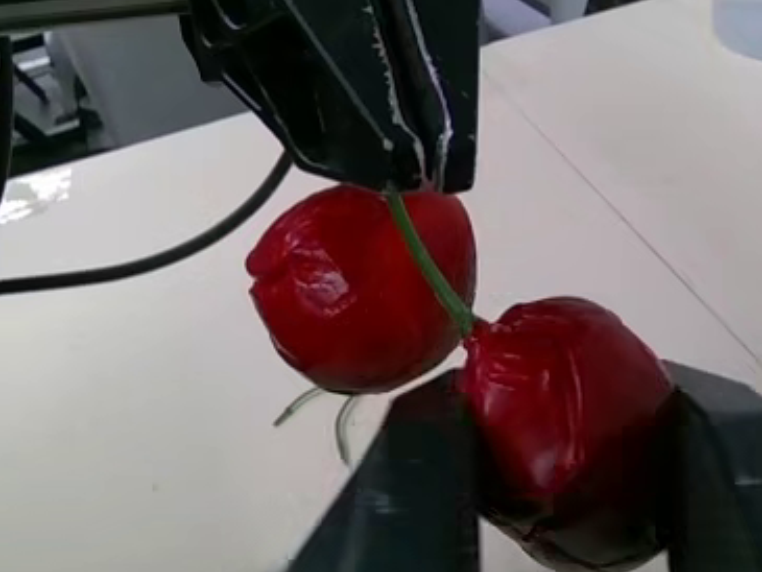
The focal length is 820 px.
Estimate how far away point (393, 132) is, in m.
0.087
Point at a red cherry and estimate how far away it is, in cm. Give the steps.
Pixel: (564, 389)
Endpoints: (567, 299), (567, 570)
Size in the image = 570 − 299 = 271 px
Physical size ≈ 2.9 cm
Depth = focal length × physical size / size in the image = 820 × 2.9 / 271 = 8.8 cm
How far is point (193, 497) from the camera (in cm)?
37.9
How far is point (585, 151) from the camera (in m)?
0.572
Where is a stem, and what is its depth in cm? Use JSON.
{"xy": [443, 293], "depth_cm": 9.6}
